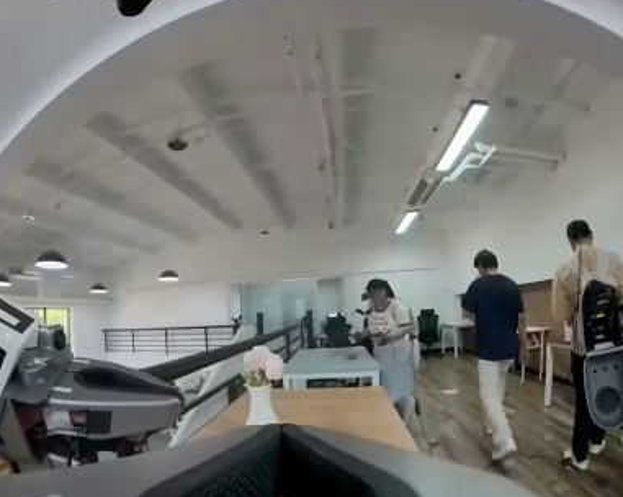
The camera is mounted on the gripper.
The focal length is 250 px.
shallower of pixel (139, 133) and pixel (216, 183): pixel (139, 133)
shallower of pixel (437, 133) and pixel (228, 314): pixel (437, 133)
shallower of pixel (170, 179) and pixel (375, 120): pixel (375, 120)
camera range to pixel (383, 262): 5.99 meters
